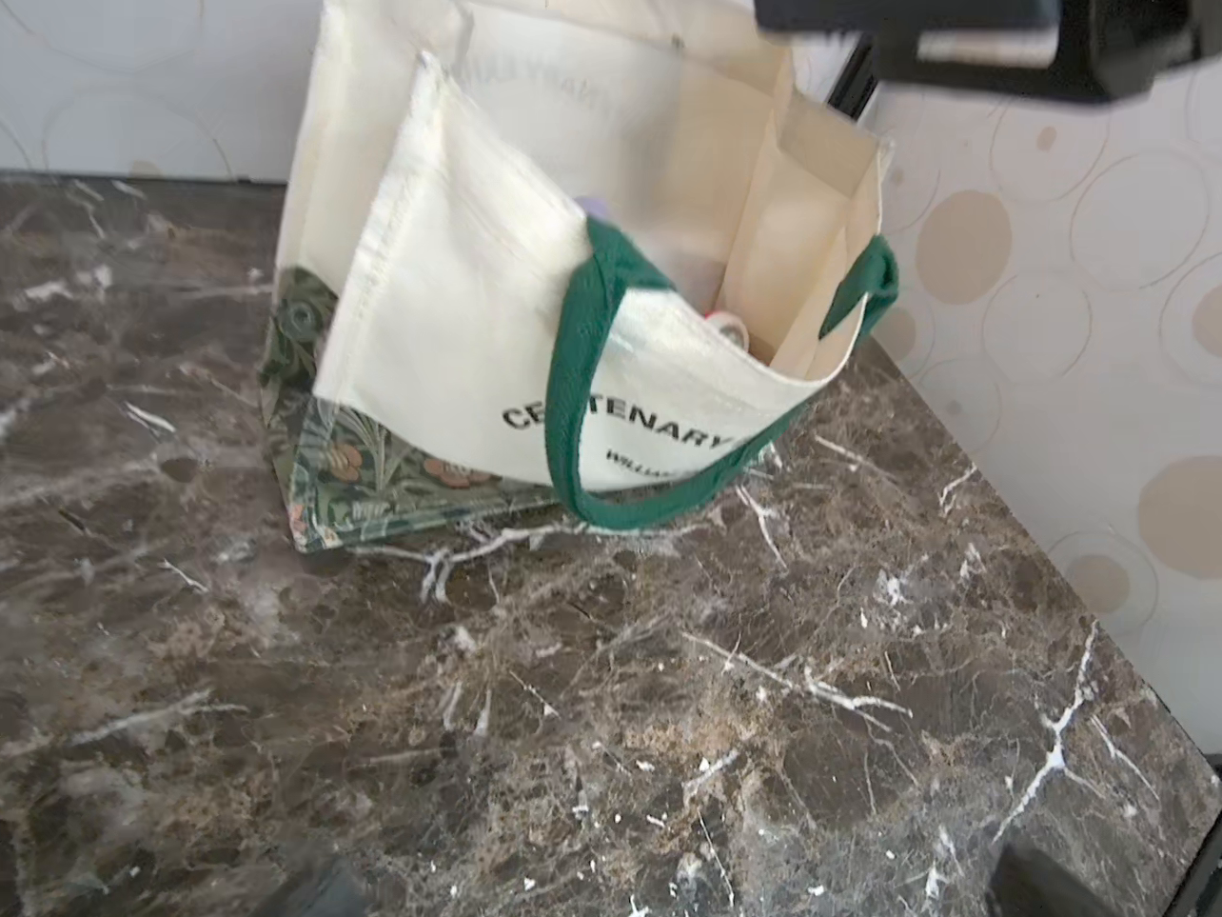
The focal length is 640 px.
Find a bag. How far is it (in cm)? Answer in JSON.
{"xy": [482, 315], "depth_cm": 23.8}
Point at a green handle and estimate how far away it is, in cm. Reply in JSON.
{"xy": [616, 271], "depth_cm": 20.6}
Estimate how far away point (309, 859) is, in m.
0.271
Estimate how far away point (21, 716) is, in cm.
25.9
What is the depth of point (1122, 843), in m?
0.453
